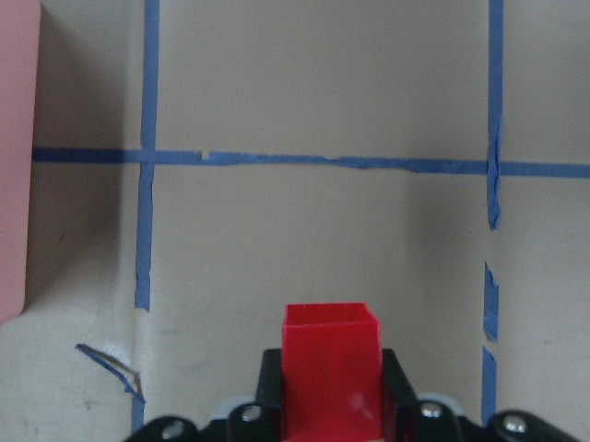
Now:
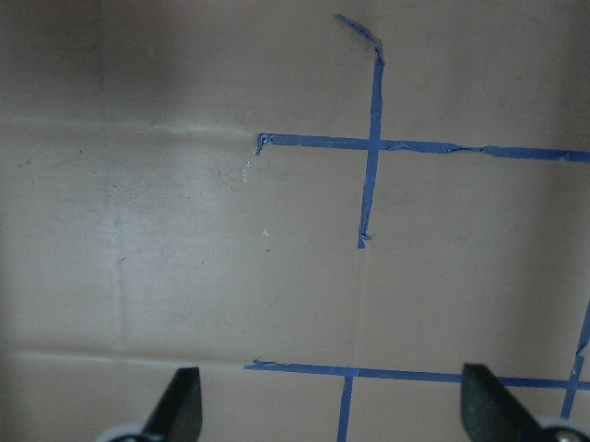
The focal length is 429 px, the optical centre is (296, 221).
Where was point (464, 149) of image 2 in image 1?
out of view
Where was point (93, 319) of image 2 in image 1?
out of view
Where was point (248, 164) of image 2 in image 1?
out of view
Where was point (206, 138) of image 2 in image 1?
out of view
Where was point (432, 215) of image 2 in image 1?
out of view
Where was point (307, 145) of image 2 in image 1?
out of view
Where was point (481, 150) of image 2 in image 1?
out of view
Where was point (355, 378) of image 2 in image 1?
out of view
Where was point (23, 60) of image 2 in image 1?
out of view
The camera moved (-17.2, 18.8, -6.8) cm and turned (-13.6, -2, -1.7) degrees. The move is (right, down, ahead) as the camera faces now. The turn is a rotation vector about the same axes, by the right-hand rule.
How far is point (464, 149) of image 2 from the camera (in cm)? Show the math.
Same point in image 1: out of view, so can't triangulate
Estimated depth: about 39.9 cm
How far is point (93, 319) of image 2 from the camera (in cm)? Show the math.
Same point in image 1: out of view, so can't triangulate
Estimated depth: about 45.2 cm
